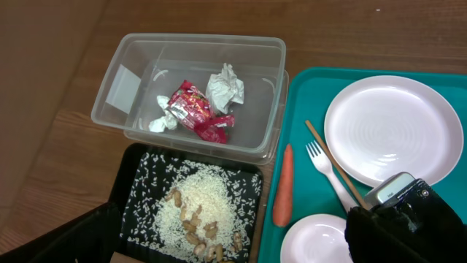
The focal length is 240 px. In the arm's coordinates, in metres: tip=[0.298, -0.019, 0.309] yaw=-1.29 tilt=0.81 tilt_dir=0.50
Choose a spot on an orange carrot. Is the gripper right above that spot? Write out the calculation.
Orange carrot: pixel (282, 207)
Going straight down, the gripper lands at: (275, 214)
Offset right in the image ≈ 0.011 m
Offset up in the image ≈ 0.010 m
Image right, in the arm's axes = (cos(yaw), sin(yaw)) = (cos(-1.29), sin(-1.29)) = (0.277, -0.961)
Image up, in the arm's axes = (-sin(yaw), cos(yaw)) = (0.961, 0.277)
Move = offset right × image right + offset up × image up = 0.011 × (0.277, -0.961) + 0.010 × (0.961, 0.277) = (0.013, -0.008) m
Target = tip + move = (0.298, -0.019) + (0.013, -0.008) = (0.311, -0.027) m
Length of the move = √(0.013² + (-0.008)²) = 0.015 m
Lined up (within 0.02 m)? 0.015 < 0.02, so yes
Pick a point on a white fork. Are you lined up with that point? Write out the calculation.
White fork: pixel (318, 157)
Going straight down, the gripper lands at: (275, 214)
Offset right in the image ≈ 0.073 m
Offset up in the image ≈ 0.089 m
Image right, in the arm's axes = (cos(yaw), sin(yaw)) = (cos(-1.29), sin(-1.29)) = (0.277, -0.961)
Image up, in the arm's axes = (-sin(yaw), cos(yaw)) = (0.961, 0.277)
Move = offset right × image right + offset up × image up = 0.073 × (0.277, -0.961) + 0.089 × (0.961, 0.277) = (0.106, -0.045) m
Target = tip + move = (0.298, -0.019) + (0.106, -0.045) = (0.404, -0.064) m
Length of the move = √(0.106² + (-0.045)²) = 0.115 m
Lined up (within 0.02 m)? 0.115 ≥ 0.02, so no
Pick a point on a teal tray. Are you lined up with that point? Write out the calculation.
Teal tray: pixel (318, 83)
Going straight down, the gripper lands at: (275, 214)
Offset right in the image ≈ 0.087 m
Offset up in the image ≈ 0.226 m
Image right, in the arm's axes = (cos(yaw), sin(yaw)) = (cos(-1.29), sin(-1.29)) = (0.277, -0.961)
Image up, in the arm's axes = (-sin(yaw), cos(yaw)) = (0.961, 0.277)
Move = offset right × image right + offset up × image up = 0.087 × (0.277, -0.961) + 0.226 × (0.961, 0.277) = (0.241, -0.021) m
Target = tip + move = (0.298, -0.019) + (0.241, -0.021) = (0.539, -0.040) m
Length of the move = √(0.241² + (-0.021)²) = 0.242 m
Lined up (within 0.02 m)? 0.242 ≥ 0.02, so no
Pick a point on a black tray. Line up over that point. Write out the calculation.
Black tray: pixel (130, 248)
Going straight down, the gripper lands at: (275, 214)
Offset right in the image ≈ -0.264 m
Offset up in the image ≈ -0.061 m
Image right, in the arm's axes = (cos(yaw), sin(yaw)) = (cos(-1.29), sin(-1.29)) = (0.277, -0.961)
Image up, in the arm's axes = (-sin(yaw), cos(yaw)) = (0.961, 0.277)
Move = offset right × image right + offset up × image up = -0.264 × (0.277, -0.961) + (-0.061) × (0.961, 0.277) = (-0.132, 0.237) m
Target = tip + move = (0.298, -0.019) + (-0.132, 0.237) = (0.166, 0.218) m
Length of the move = √((-0.132)² + 0.237²) = 0.271 m
Lined up to begin with (within 0.02 m)? 0.271 ≥ 0.02, so no
